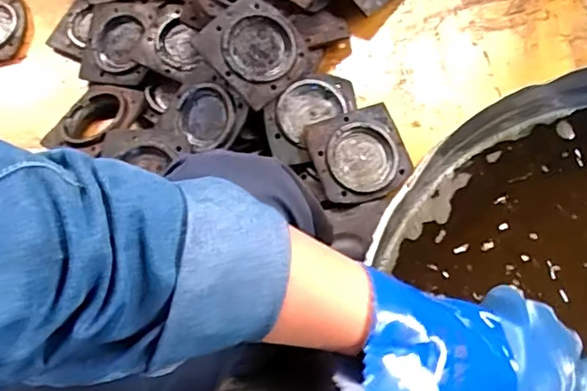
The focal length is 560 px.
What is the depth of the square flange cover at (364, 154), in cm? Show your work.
Edges: (345, 114), (380, 199)
Physical size ≈ 14.2 cm
Size in the image = √((380 − 345)² + (199 − 114)²) = 92 px
Depth = focal length × physical size ÷ size in the image = 560 × 14.2 ÷ 92 = 86.4 cm
